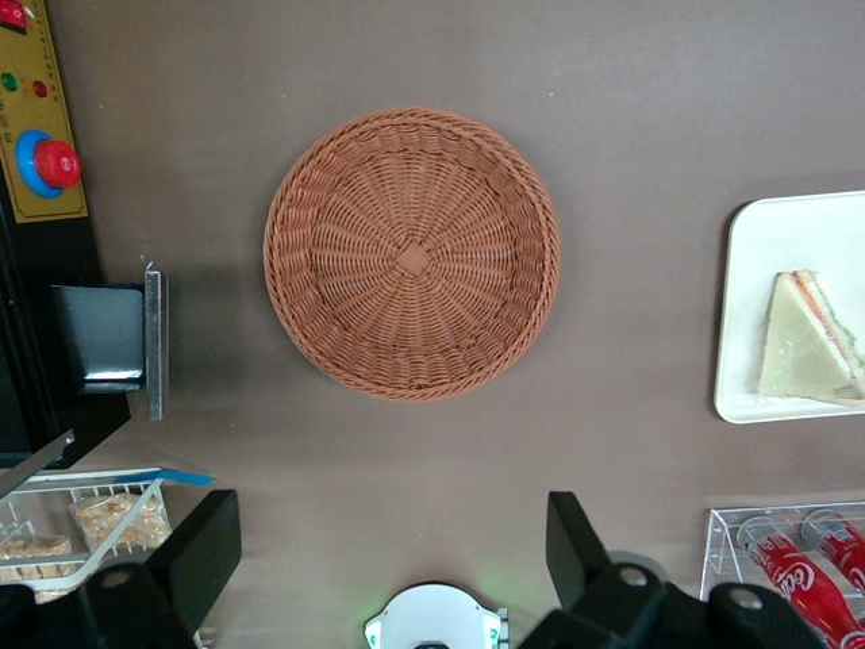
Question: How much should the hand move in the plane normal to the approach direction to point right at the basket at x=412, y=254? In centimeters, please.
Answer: left by 1.0 centimeters, up by 6.7 centimeters

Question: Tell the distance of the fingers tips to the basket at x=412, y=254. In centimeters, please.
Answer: 41.7 centimeters

